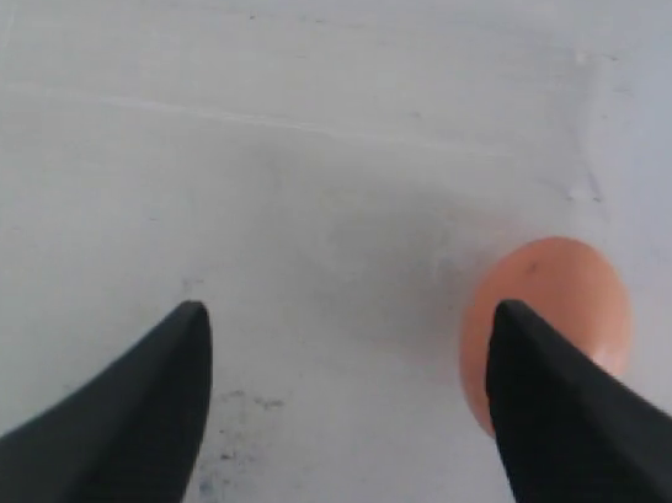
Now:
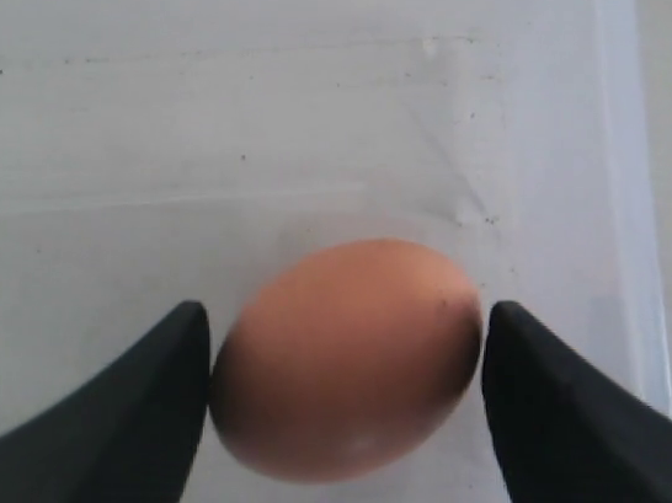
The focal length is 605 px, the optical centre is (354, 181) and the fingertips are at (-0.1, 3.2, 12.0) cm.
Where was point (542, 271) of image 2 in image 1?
[631, 245]
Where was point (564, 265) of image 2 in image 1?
[650, 244]
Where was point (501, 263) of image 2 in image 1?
[599, 234]
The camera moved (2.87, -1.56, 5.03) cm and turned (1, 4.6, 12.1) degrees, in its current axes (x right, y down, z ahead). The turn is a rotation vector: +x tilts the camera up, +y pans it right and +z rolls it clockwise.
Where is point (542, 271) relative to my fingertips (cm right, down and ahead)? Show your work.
Same point in image 1: (631, 245)
Lens distortion: small
With the camera's turn undone = (631, 245) rotated by (-1, -4.6, -12.1) degrees = (583, 201)
Parallax in y = 201 - 271 = -70 px
Pixels from centre = 201 - 181 = 20 px
Depth = (focal length × move down - pixels from centre × move ahead) / parallax = (605 × (-1.56) - 20 × 5.03) / (-70) = (-943.8 - 100.6) / (-70) = -1044.4 / (-70) = 14.9 cm
Right of the camera = (x - centre x) × depth / focal length = (542 - 354) × 14.9 / 605 = 4.6 cm
Down from the camera = (y - centre y) × depth / focal length = (271 - 181) × 14.9 / 605 = 2.2 cm
From the fingertips = (right, down, depth) - fingertips = (4.6, 2.2, 14.9) - (-0.1, 3.2, 12.0) = (4.7, -1.0, 2.9) cm
Between the fingers? no
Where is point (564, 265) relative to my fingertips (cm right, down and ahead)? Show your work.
Same point in image 1: (650, 244)
Lens distortion: small
With the camera's turn undone = (650, 244) rotated by (-1, -4.6, -12.1) degrees = (600, 196)
Parallax in y = 196 - 265 = -69 px
Pixels from centre = 196 - 181 = 15 px
Depth = (focal length × move down - pixels from centre × move ahead) / parallax = (605 × (-1.56) - 15 × 5.03) / (-69) = (-943.8 - 75.45) / (-69) = -1019.25 / (-69) = 14.8 cm
Right of the camera = (x - centre x) × depth / focal length = (564 - 354) × 14.8 / 605 = 5.1 cm
Down from the camera = (y - centre y) × depth / focal length = (265 - 181) × 14.8 / 605 = 2.1 cm
From the fingertips = (right, down, depth) - fingertips = (5.1, 2.1, 14.8) - (-0.1, 3.2, 12.0) = (5.2, -1.1, 2.8) cm
Between the fingers? no
